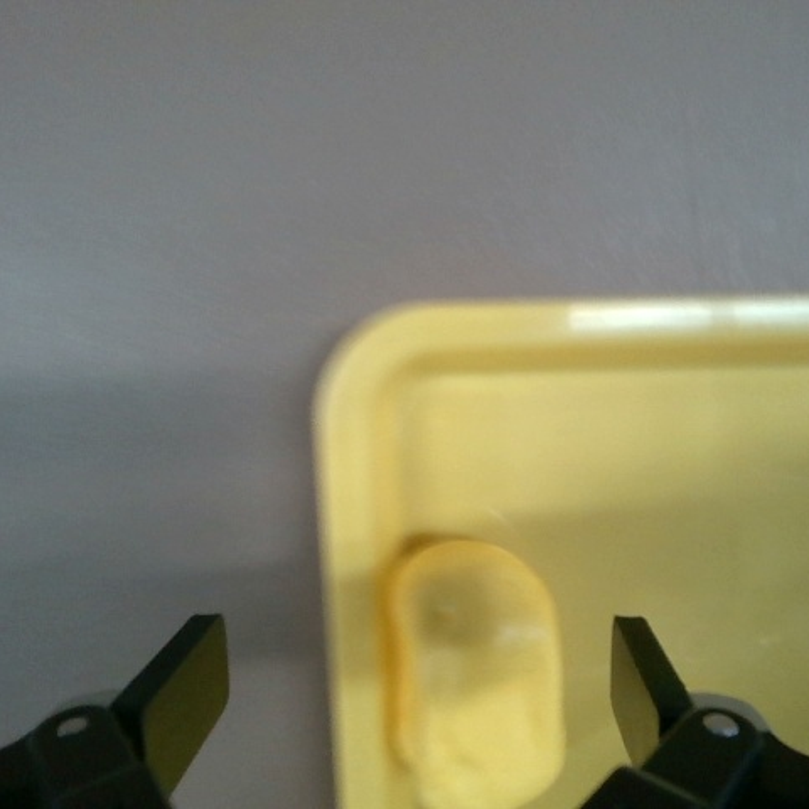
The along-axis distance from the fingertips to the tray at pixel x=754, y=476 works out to 86 mm.
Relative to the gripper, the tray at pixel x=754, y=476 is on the right.
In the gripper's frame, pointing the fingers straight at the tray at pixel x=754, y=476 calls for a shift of 121 mm right and 30 mm up.
